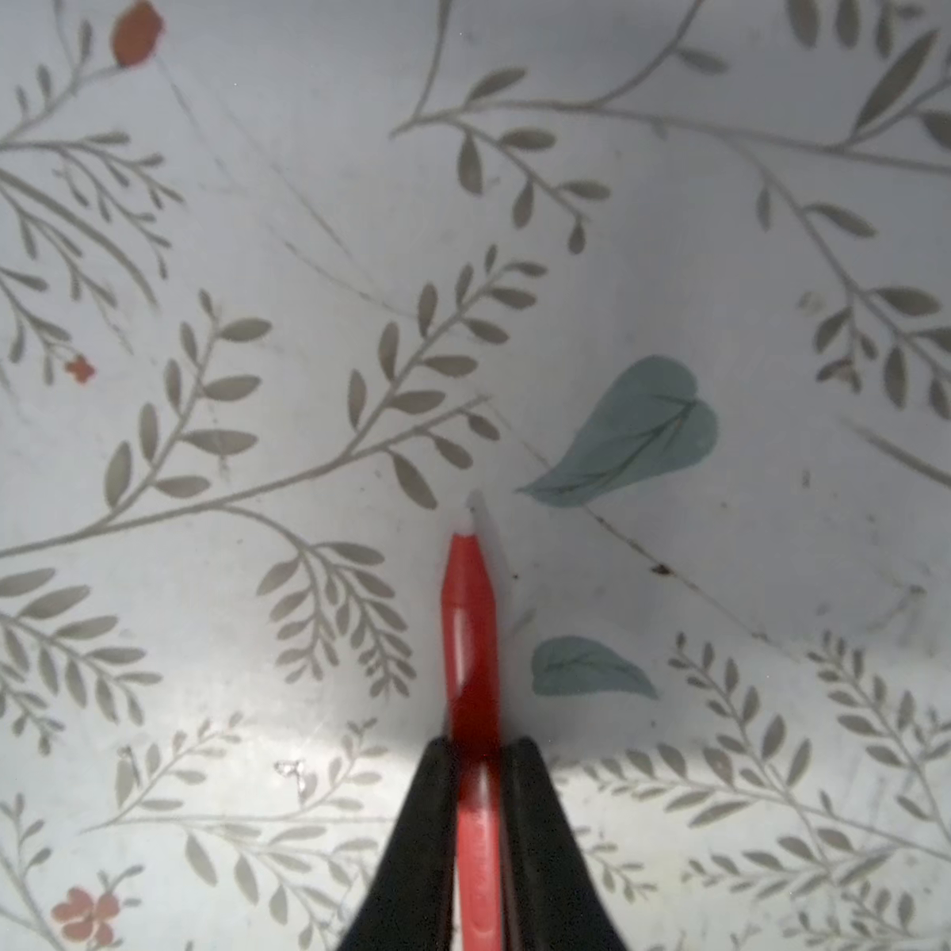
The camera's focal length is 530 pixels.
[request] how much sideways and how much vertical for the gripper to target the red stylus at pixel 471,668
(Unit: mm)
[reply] Left by 3 mm; up by 19 mm
